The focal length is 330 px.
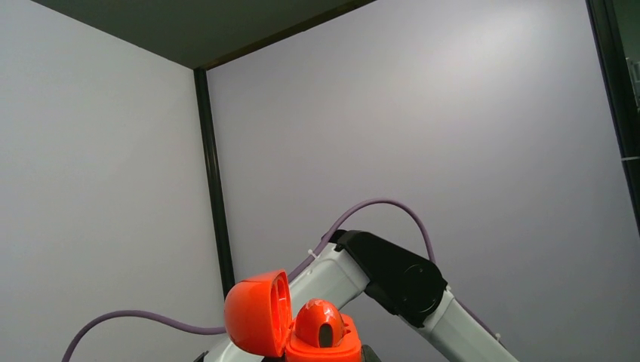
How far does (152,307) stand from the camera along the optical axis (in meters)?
0.785

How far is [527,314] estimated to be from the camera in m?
0.706

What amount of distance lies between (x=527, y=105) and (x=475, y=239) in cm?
31.2

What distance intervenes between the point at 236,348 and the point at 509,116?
70.8cm

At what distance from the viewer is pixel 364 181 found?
85.4cm

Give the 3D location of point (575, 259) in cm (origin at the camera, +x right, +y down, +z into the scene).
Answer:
(52.0, 15.5, 66.9)

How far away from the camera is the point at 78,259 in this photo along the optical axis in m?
0.655

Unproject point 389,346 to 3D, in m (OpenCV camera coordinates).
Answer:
(0.168, 0.413, 0.828)

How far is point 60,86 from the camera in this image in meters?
0.677

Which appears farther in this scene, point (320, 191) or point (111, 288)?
point (320, 191)

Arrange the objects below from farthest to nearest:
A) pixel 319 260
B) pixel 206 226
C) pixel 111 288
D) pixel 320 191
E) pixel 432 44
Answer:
pixel 206 226
pixel 320 191
pixel 432 44
pixel 111 288
pixel 319 260

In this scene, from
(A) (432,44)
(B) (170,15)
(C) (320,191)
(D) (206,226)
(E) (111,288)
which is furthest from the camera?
(B) (170,15)

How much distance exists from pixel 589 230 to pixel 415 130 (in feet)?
1.350

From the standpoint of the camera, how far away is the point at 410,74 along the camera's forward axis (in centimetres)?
80.3

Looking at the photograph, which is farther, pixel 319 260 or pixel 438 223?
pixel 438 223

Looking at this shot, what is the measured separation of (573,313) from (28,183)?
1.099 meters

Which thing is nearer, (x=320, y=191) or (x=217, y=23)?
(x=320, y=191)

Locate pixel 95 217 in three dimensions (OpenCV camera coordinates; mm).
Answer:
(-487, 73, 698)

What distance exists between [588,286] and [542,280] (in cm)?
7.9

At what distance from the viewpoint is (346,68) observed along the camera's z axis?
34.32 inches

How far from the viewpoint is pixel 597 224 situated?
2.140 feet

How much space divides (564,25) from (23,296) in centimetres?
115.7

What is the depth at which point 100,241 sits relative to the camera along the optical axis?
27.50 inches
